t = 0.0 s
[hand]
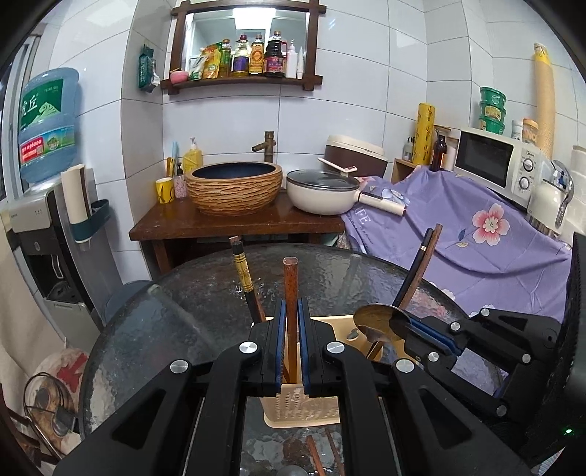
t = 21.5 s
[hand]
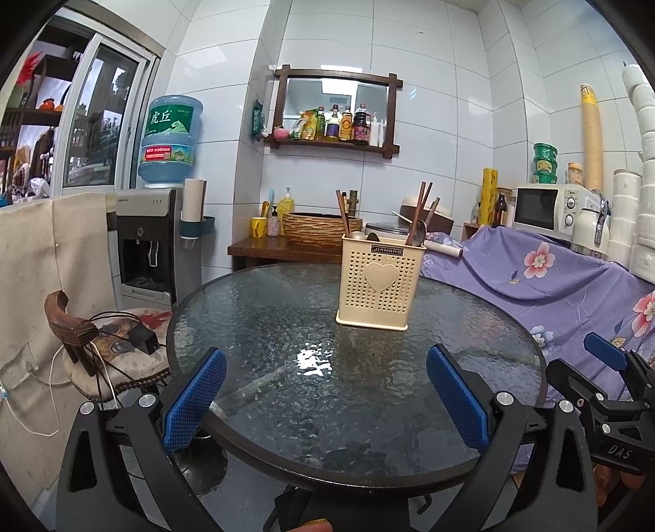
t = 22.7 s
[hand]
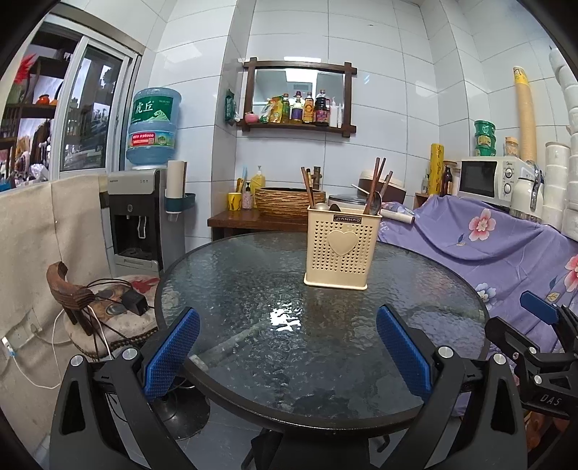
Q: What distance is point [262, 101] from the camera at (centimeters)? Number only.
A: 129.2
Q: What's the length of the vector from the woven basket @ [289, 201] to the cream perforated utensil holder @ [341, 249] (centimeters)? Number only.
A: 66.7
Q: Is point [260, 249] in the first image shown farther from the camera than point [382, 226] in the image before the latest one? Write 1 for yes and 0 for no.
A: 0
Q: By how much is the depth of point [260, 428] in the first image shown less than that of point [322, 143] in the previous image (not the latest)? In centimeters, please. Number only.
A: 104.1
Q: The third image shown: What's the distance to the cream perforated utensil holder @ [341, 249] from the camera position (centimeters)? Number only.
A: 42.0
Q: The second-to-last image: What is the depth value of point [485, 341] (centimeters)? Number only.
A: 41.3
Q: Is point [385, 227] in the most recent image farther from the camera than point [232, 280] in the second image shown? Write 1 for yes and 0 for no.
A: 1
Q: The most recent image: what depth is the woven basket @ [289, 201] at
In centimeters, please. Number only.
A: 104.4
